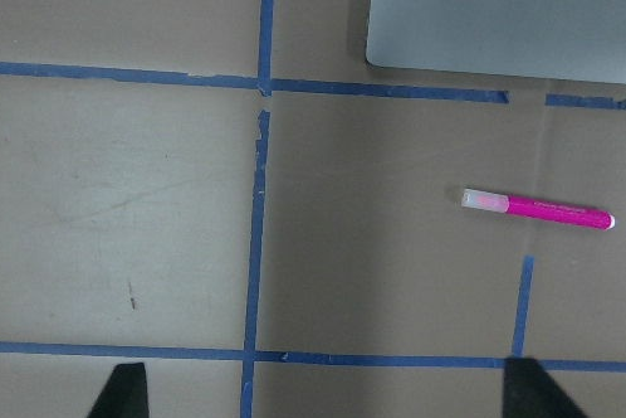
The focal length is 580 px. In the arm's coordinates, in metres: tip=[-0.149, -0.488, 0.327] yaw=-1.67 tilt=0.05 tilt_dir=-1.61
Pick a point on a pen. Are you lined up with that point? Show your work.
Pen: at (538, 212)
Going straight down, the gripper lands at: (272, 188)
Error right in the picture ~ 0.225 m
Error up in the picture ~ -0.025 m
Picture right, in the arm's axes = (cos(yaw), sin(yaw)) = (cos(-1.67), sin(-1.67)) = (-0.099, -0.995)
Picture up, in the arm's axes = (-sin(yaw), cos(yaw)) = (0.995, -0.099)
Move = error right * picture right + error up * picture up = 0.225 * (-0.099, -0.995) + (-0.025) * (0.995, -0.099) = (-0.047, -0.221) m
Goal = tip + move = (-0.149, -0.488) + (-0.047, -0.221) = (-0.196, -0.709) m
Length of the move = sqrt((-0.047)**2 + (-0.221)**2) = 0.226 m
Lined up (within 0.02 m)? 0.226 >= 0.02, so no
